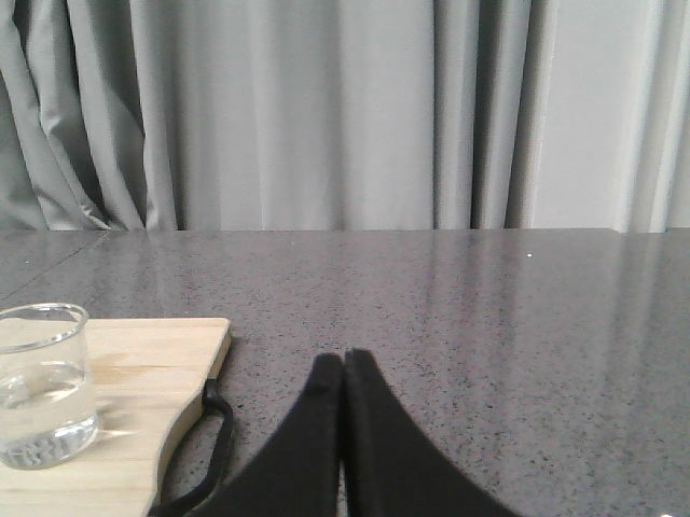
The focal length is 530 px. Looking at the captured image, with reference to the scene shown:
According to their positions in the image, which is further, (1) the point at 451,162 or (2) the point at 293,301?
(1) the point at 451,162

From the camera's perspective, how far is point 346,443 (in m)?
0.088

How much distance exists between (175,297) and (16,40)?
1.272ft

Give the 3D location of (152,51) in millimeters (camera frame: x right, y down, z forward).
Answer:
(-235, -234, 636)

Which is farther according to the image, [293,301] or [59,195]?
[59,195]

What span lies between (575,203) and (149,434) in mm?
625

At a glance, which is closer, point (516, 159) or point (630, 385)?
point (630, 385)

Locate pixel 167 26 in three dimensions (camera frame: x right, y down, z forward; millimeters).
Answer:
(-223, -272, 655)

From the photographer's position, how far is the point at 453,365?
1.189 ft

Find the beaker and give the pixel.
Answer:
(43, 383)

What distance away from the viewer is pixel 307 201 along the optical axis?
70.4 cm

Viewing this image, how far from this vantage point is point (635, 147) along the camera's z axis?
0.675m

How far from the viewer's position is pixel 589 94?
67.1 centimetres

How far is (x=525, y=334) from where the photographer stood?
409mm

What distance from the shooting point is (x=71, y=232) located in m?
0.693

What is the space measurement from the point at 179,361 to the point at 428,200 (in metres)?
0.451

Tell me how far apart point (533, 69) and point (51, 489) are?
663mm

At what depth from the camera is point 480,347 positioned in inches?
15.31
